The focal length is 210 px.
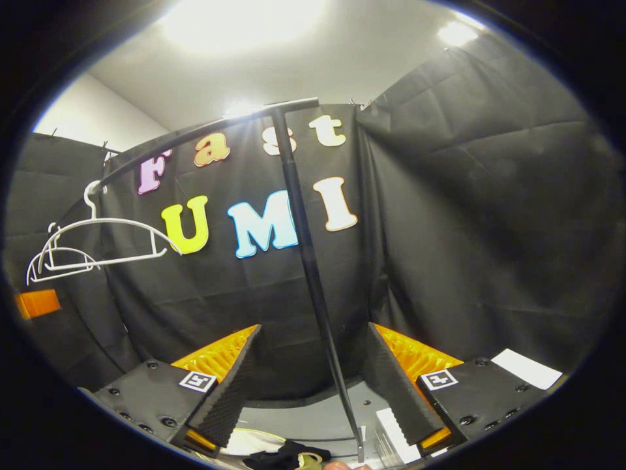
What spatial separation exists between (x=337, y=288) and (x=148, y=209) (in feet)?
3.922

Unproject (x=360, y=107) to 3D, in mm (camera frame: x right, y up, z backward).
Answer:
(318, 995, -1153)

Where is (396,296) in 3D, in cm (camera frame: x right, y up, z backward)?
(40.5, -33.6, -92.0)

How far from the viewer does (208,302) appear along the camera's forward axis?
2.982 ft

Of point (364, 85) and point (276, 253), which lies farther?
point (364, 85)

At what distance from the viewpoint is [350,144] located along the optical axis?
42.50 inches

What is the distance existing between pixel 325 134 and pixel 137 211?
1258mm

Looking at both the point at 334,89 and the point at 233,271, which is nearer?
the point at 233,271

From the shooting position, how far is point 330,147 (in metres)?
1.076

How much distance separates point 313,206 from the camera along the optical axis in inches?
39.78

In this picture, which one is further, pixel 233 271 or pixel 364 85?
pixel 364 85

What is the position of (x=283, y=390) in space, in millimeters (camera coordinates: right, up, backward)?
(-173, -987, -856)

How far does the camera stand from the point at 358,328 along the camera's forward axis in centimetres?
99.5

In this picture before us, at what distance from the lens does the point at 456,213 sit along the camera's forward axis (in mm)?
620

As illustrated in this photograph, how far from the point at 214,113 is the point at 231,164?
235.5 centimetres

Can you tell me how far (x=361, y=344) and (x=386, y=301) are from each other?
32.3cm

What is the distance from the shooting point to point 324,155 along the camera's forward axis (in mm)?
1064

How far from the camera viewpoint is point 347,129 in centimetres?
110.4

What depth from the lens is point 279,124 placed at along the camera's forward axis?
0.251m

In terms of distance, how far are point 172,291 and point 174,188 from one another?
2.127ft

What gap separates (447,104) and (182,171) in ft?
4.470
